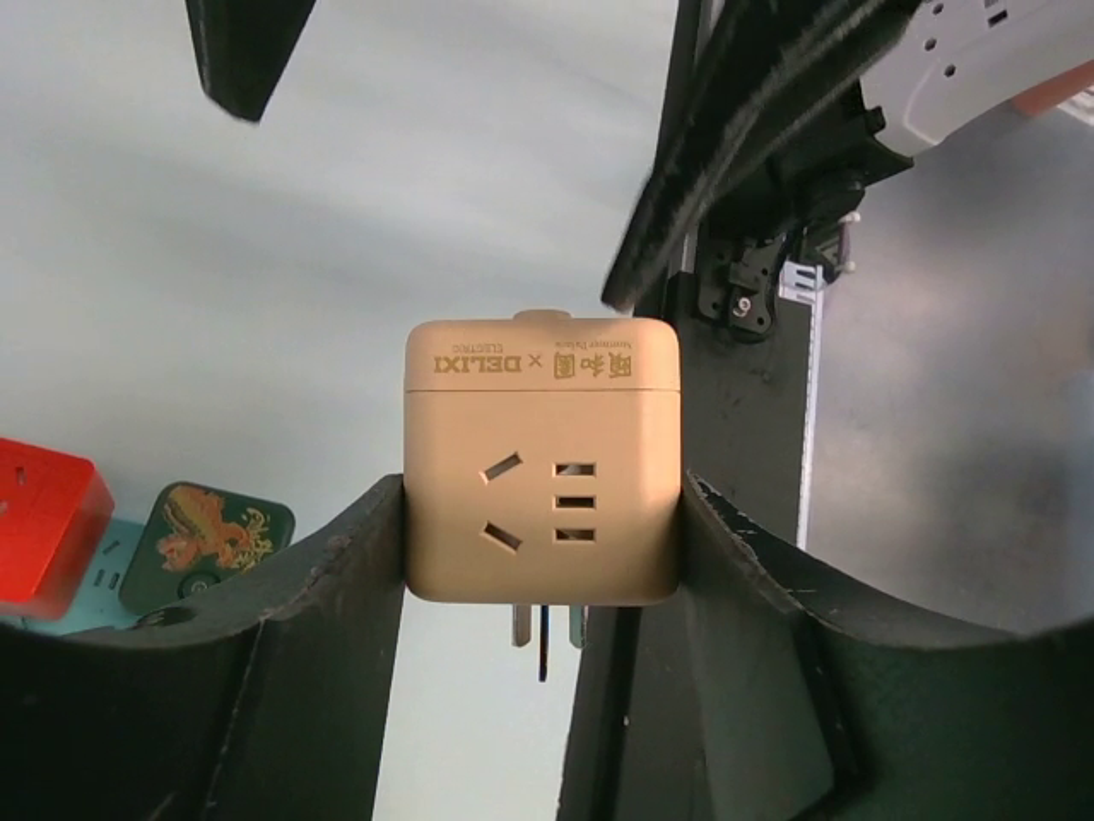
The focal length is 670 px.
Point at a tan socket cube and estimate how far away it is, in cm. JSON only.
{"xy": [546, 459], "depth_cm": 13.2}
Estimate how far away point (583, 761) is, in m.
0.411
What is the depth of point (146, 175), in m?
0.376
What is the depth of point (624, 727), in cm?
42.3
